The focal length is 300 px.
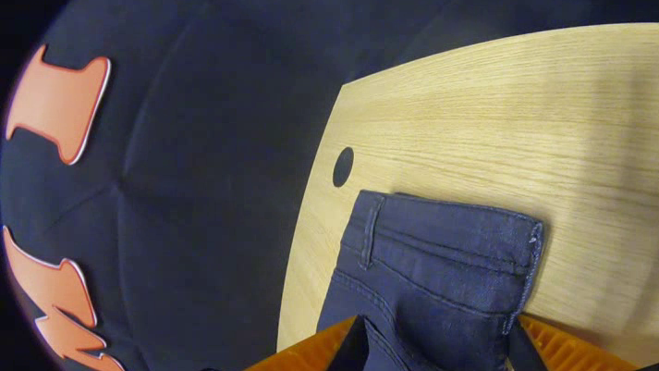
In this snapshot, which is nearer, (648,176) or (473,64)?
(648,176)

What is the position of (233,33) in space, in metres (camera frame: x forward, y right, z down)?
(0.366, -0.162, -0.242)

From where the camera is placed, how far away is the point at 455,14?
387mm

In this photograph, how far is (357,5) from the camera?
0.427 metres

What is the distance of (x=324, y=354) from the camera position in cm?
10.2

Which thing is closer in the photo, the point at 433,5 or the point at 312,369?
the point at 312,369

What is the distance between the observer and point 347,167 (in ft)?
1.088

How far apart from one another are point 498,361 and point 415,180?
14.8cm

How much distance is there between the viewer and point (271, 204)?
1.480ft

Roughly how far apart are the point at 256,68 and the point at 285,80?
5.1cm

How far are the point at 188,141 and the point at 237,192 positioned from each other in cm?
11.3

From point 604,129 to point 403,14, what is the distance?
1.550ft

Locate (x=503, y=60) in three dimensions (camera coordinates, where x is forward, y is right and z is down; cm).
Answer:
(14.9, 10.2, -9.4)

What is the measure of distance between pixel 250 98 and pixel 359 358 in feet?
1.279

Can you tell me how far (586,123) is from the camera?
0.092m

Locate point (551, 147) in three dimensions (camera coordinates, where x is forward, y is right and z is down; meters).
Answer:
(0.108, 0.101, -0.022)

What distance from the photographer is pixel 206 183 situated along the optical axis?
403 millimetres

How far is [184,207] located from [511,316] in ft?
1.361

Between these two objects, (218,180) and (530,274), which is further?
(218,180)

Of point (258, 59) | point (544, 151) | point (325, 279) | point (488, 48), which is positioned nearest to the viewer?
point (544, 151)

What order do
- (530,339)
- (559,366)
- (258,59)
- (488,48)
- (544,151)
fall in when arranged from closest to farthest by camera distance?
(559,366)
(530,339)
(544,151)
(488,48)
(258,59)

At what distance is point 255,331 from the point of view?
472 millimetres

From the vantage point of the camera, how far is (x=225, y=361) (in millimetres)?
449
